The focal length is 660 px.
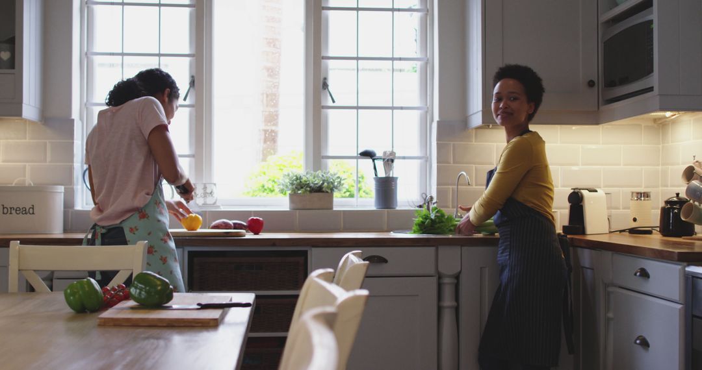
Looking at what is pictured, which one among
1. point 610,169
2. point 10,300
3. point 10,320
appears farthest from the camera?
point 610,169

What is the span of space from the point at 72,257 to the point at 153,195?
457 mm

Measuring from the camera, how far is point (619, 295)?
2707 mm

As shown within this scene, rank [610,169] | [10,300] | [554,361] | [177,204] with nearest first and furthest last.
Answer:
[10,300] < [554,361] < [177,204] < [610,169]

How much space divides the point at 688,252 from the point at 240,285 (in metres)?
1.86

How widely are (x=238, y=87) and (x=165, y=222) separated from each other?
1.57 m

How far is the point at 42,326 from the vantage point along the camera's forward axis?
4.69ft

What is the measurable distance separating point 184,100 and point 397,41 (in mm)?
1294

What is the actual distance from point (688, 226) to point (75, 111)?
3180 millimetres

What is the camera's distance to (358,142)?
3877 mm

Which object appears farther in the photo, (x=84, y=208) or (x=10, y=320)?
(x=84, y=208)

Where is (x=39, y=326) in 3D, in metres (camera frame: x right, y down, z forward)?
(-0.67, 0.31, 1.42)

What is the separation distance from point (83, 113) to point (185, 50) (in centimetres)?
68

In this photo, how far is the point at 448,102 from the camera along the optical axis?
3.72 meters

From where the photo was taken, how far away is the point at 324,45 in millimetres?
3865

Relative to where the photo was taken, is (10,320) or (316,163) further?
(316,163)

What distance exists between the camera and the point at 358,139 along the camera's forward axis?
12.7ft

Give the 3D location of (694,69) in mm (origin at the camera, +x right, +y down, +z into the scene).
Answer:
(1492, -501, 2857)

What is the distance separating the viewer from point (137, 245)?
6.71ft

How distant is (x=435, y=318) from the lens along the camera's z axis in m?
3.06

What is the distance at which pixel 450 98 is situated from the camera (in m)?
3.72

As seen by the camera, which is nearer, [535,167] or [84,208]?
[535,167]

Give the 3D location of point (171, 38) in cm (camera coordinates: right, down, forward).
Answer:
(-104, -85, 381)
